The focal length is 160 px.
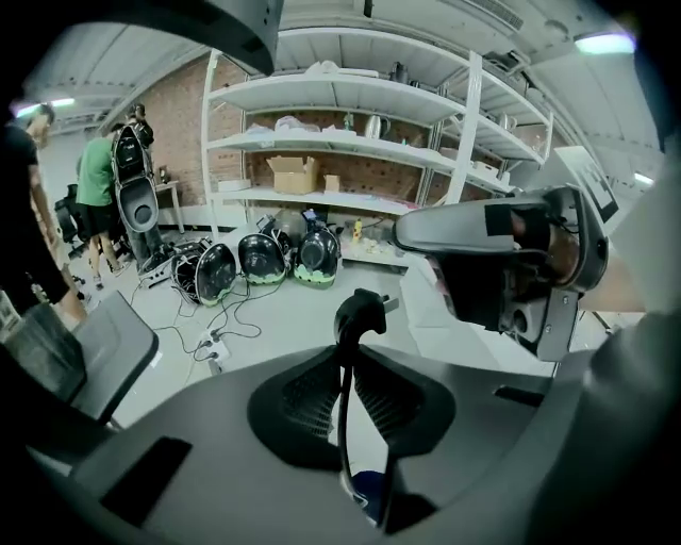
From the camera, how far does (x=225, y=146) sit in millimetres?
908

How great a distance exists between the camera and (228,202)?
66.39 inches

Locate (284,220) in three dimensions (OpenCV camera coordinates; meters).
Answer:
(-0.457, -0.399, 1.192)

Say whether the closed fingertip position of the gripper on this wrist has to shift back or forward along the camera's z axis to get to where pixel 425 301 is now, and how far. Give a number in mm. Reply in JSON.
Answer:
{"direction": "forward", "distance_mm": 787}

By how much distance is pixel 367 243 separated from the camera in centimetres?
140.2

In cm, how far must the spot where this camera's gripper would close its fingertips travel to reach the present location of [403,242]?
8.3

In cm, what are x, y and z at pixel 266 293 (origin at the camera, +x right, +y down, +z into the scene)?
(-53.8, 15.2, 106.9)

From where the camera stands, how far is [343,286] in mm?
1235

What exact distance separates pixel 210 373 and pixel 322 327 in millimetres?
630

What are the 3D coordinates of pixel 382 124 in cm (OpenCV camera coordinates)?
(28.0, -105.5, 89.8)

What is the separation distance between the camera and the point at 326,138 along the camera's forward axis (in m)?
0.866

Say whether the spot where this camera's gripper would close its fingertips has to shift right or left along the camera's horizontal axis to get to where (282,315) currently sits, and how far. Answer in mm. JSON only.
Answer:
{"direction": "left", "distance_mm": 380}

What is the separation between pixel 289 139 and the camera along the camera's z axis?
0.878m

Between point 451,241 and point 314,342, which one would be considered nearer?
point 451,241

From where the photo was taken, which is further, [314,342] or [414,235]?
[314,342]

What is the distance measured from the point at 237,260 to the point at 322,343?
849mm

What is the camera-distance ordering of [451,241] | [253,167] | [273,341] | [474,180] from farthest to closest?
[253,167], [474,180], [273,341], [451,241]

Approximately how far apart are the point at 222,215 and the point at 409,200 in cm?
230.8

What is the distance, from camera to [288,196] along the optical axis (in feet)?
3.510

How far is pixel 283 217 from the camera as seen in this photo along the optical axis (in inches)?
47.38

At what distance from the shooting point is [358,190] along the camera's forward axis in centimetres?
162.7

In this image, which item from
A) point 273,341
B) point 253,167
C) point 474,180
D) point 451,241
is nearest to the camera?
point 451,241

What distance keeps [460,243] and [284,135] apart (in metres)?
1.254

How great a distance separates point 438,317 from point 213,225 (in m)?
1.887

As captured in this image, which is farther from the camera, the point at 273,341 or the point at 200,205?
the point at 200,205

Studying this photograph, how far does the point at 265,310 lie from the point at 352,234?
1.031 metres

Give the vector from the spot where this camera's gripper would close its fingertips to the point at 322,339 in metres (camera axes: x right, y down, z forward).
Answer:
(-0.119, 0.319, 0.740)
